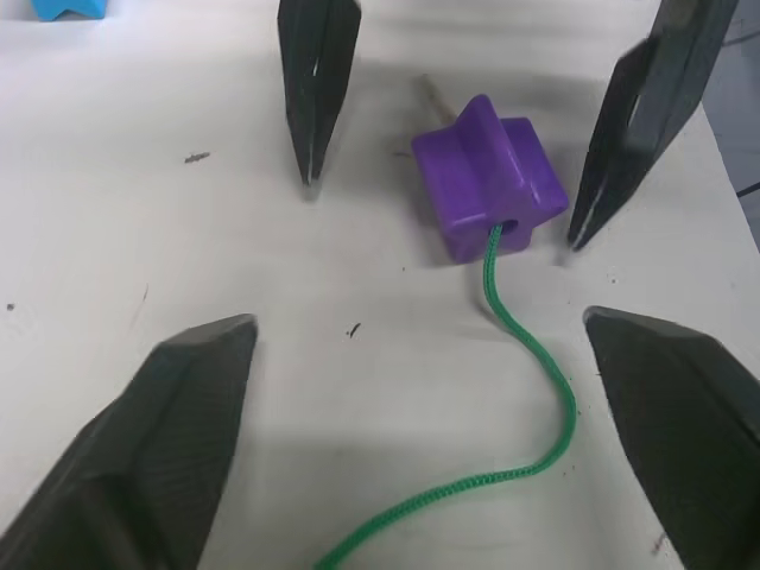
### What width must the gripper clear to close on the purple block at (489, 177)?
I'd estimate 1.3 inches.

